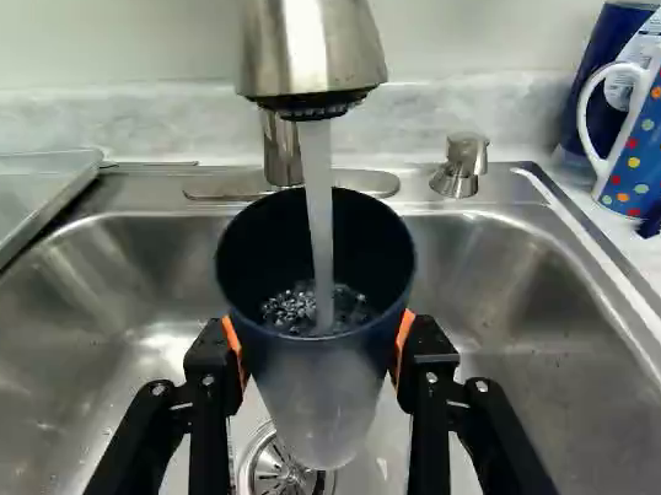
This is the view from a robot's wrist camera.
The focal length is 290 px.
Input: Which of these two is further from the camera: the spot at pixel x=392, y=302, the spot at pixel x=55, y=173?
[A] the spot at pixel x=55, y=173
[B] the spot at pixel x=392, y=302
Output: A
Input: So how far away from us is the shallow silver tray @ x=5, y=209 in this picture?
[A] 33.9 cm
[B] 71.4 cm
Output: A
Input: what is distance between the shallow silver tray @ x=5, y=209 and the spot at pixel x=527, y=127
[A] 146.4 cm
[B] 66.6 cm
Output: B
Input: Find which of the spot at pixel x=100, y=316 and the spot at pixel x=300, y=71 lies farther from the camera.
[A] the spot at pixel x=300, y=71
[B] the spot at pixel x=100, y=316
Output: B
Input: How far away does the spot at pixel x=92, y=415 sit from the point where this was shot?
[A] 20.1 cm
[B] 33.9 cm
Output: B
